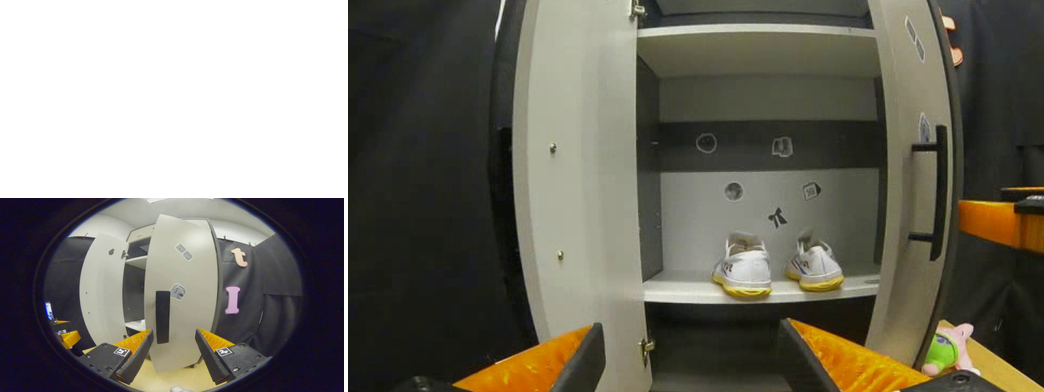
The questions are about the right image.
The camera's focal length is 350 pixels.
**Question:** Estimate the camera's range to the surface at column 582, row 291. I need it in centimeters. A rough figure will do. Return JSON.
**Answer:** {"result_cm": 30}

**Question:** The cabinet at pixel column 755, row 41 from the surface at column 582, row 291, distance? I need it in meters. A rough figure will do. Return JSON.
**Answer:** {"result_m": 0.46}

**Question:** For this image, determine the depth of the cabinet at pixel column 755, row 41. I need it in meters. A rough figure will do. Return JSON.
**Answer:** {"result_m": 0.48}

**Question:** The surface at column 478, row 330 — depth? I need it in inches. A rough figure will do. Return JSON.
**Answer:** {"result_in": 31}

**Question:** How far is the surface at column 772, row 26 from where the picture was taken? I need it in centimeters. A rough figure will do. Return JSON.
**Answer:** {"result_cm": 44}

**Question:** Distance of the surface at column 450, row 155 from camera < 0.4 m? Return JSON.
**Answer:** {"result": false}

